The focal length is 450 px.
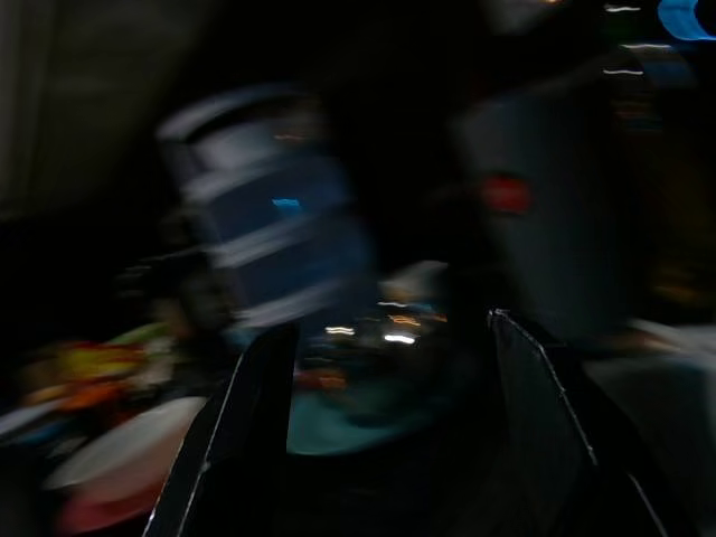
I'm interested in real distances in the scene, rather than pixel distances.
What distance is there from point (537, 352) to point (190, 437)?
2.49 inches

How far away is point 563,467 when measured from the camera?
72 mm

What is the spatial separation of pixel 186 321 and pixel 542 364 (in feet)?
2.973

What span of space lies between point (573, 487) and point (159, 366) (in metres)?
0.948

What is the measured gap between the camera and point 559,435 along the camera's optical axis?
74mm

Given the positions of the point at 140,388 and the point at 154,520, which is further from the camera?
the point at 140,388

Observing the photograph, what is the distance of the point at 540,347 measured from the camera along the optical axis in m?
0.086

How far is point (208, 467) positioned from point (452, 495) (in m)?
0.257

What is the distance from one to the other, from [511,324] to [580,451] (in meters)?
0.035

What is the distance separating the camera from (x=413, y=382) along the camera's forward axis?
37.8 cm

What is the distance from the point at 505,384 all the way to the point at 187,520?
7.4cm

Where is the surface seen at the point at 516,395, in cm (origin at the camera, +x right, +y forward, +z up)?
(3.4, 9.6, -2.9)

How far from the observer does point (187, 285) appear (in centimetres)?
90.5

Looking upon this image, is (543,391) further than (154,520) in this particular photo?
Yes

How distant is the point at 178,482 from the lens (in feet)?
0.208

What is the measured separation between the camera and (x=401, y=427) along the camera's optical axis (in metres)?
0.363

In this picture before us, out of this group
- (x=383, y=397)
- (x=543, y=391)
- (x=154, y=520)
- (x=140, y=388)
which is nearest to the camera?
(x=154, y=520)

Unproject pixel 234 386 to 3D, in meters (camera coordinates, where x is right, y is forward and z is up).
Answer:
(-0.022, 0.079, -0.022)

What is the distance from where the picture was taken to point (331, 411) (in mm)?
413

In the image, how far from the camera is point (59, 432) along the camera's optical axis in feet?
2.661

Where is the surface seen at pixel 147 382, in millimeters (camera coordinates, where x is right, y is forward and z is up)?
(-406, 858, -230)

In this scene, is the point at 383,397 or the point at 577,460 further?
the point at 383,397

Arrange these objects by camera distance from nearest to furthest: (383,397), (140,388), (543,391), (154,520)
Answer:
(154,520) → (543,391) → (383,397) → (140,388)
